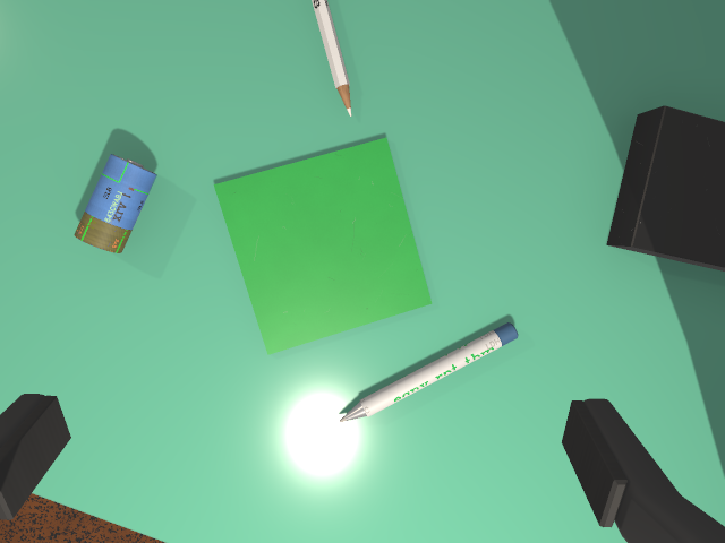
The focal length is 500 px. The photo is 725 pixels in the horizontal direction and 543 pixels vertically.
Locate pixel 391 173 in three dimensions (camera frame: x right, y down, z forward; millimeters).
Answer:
(18, -61, 311)

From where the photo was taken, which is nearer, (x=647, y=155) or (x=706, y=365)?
(x=647, y=155)

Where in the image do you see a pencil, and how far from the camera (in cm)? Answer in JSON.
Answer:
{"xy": [333, 51], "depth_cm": 29.6}

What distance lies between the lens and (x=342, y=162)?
0.306 metres

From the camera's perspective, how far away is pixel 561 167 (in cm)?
33.0

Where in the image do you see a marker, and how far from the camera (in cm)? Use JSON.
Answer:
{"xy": [433, 372], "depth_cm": 31.9}

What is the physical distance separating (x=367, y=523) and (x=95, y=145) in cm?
29.3

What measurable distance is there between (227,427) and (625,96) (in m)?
0.338

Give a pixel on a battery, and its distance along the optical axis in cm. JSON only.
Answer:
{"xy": [116, 204], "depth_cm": 27.2}

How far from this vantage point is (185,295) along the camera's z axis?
12.02 inches

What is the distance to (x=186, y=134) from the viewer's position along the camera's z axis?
0.297 m

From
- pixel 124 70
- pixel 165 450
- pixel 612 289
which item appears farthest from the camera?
pixel 612 289

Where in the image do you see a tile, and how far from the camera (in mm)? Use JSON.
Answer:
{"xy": [324, 244], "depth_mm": 309}

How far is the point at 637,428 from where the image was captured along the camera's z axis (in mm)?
354

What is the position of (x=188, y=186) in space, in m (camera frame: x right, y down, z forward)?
(-0.105, -0.051, 0.300)

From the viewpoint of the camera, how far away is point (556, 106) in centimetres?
32.6

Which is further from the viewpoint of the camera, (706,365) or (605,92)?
(706,365)

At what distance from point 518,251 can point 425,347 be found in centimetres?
8.9

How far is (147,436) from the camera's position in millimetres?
310

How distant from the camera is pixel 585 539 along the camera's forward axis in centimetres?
35.7

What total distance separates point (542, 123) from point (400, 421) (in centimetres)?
21.6
